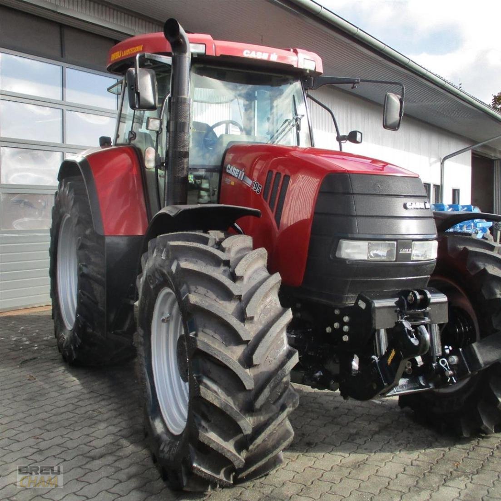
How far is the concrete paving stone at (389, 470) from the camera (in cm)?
324.0
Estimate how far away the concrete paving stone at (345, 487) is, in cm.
301.4
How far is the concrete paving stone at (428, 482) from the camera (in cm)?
310.4
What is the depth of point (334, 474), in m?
3.156
